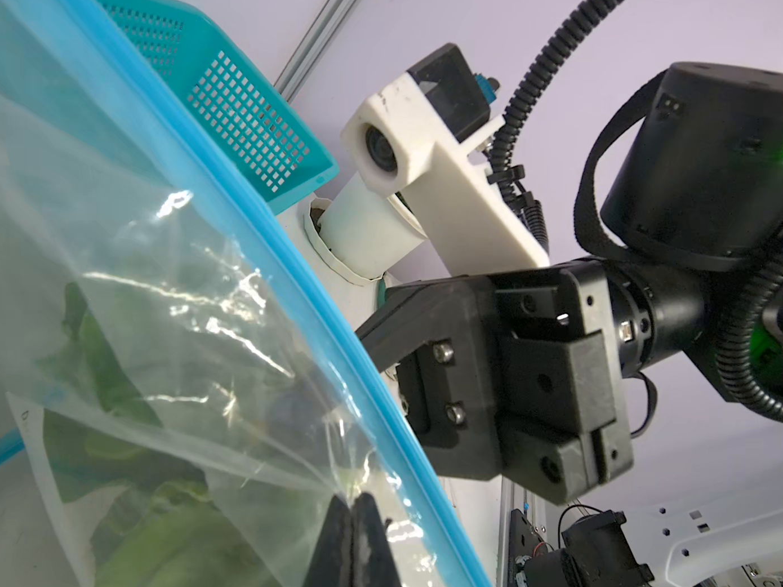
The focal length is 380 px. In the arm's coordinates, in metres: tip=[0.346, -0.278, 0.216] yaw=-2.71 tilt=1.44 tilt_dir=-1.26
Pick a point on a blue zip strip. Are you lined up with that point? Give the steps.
Blue zip strip: at (470, 585)
Going straight down, the gripper lands at: (359, 515)
Gap right in the picture ≈ 0.027 m
Gap up in the picture ≈ -0.011 m
Picture right, in the arm's axes = (cos(yaw), sin(yaw)) = (cos(-2.71), sin(-2.71)) = (-0.908, -0.418)
Picture up, in the arm's axes = (-sin(yaw), cos(yaw)) = (0.418, -0.908)
Move = gap right × picture right + gap up × picture up = 0.027 × (-0.908, -0.418) + (-0.011) × (0.418, -0.908) = (-0.029, -0.001) m
Goal = tip + move = (0.346, -0.278) + (-0.029, -0.001) = (0.317, -0.279) m
Distance to move = √((-0.029)² + (-0.001)²) = 0.029 m
Lined up (within 0.02 m)? 0.029 ≥ 0.02, so no
